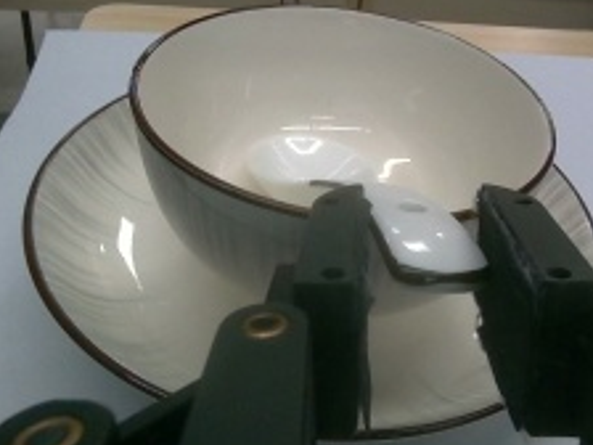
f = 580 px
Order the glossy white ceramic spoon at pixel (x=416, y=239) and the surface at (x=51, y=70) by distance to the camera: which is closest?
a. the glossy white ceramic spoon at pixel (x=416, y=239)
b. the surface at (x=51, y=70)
a.
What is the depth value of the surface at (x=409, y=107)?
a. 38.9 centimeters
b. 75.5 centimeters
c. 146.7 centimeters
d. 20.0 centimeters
d.
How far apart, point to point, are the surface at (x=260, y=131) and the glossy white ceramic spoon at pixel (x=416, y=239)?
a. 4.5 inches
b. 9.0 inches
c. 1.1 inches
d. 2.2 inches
a.
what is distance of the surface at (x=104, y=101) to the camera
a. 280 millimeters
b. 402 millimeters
a.
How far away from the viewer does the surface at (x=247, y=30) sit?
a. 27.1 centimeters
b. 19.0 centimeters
b.
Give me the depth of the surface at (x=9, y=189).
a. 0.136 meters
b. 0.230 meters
b.
